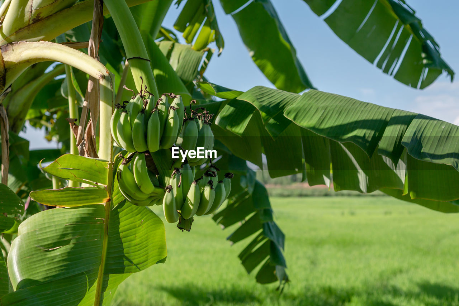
Give me the range from the camera to the unripe banana at (203, 143). Roughly is fine. Answer: Approx. 4 ft.
Compare the depth of the spot at pixel (379, 118) and the banana bunch at (147, 123); which is closer to the camera? Answer: The banana bunch at (147, 123).
Figure out whether the spot at pixel (430, 192) or the spot at pixel (113, 159) is nearer the camera. Answer: The spot at pixel (113, 159).
what is distance of the spot at pixel (3, 22) to the camera
Roughly is fine. Answer: Approx. 4 ft.
What's the distance between the spot at pixel (3, 22) and the banana bunch at (147, 123)? Roughly is fine. Answer: Approx. 2 ft.
